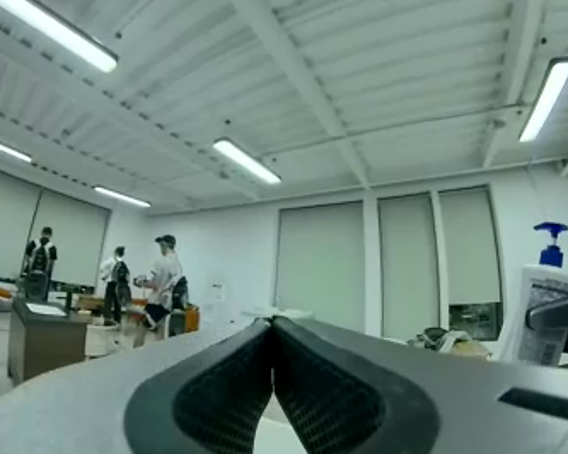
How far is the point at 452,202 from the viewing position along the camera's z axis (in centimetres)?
338.4

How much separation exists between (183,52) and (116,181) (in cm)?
385.0

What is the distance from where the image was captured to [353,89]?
82.27 inches

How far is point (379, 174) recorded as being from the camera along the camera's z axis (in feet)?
11.955

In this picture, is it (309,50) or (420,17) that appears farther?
(309,50)

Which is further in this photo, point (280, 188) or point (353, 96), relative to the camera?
point (280, 188)

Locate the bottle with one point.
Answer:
(546,282)

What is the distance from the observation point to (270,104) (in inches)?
92.08

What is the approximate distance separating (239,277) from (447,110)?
3921 millimetres

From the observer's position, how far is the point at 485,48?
4.757 ft

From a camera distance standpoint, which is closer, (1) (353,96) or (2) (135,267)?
(1) (353,96)

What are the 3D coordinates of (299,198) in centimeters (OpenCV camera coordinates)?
(26.6, -47.6, 437.5)

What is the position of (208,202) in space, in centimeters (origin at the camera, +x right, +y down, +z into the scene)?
(-152.0, -48.7, 507.0)

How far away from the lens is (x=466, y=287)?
314.7 cm

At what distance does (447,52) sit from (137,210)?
6388mm

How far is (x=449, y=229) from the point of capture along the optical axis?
336.1 centimetres

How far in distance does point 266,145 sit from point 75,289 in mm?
5155

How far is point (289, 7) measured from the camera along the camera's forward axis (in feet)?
4.370
